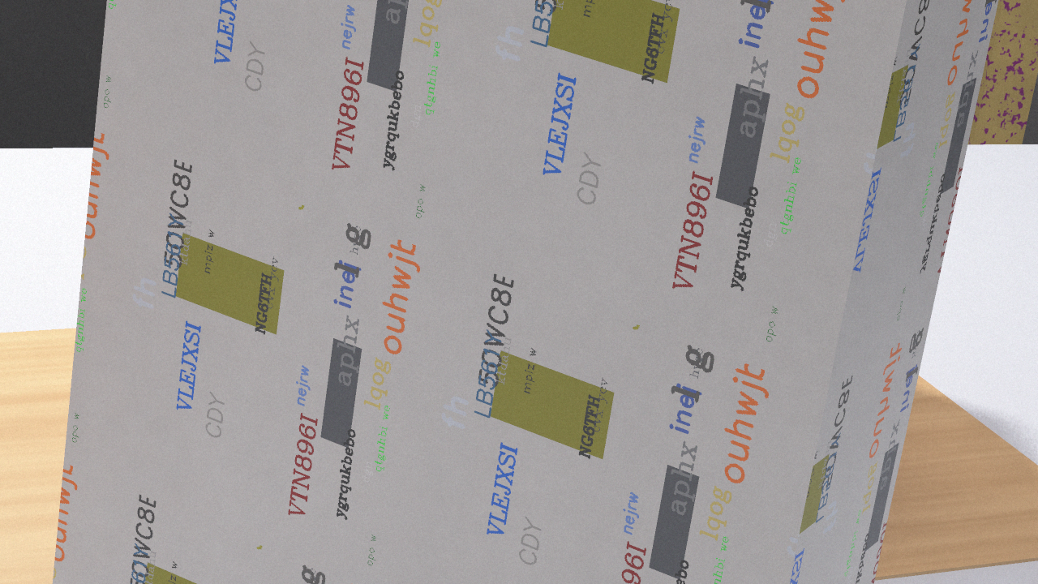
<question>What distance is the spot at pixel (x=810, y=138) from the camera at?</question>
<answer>Roughly 22.8 inches.</answer>
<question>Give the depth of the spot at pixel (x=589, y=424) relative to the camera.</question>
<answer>Roughly 24.5 inches.</answer>
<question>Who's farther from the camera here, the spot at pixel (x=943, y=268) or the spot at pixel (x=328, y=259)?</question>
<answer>The spot at pixel (x=943, y=268).</answer>
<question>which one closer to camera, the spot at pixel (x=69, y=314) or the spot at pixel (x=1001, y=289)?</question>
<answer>The spot at pixel (x=69, y=314).</answer>
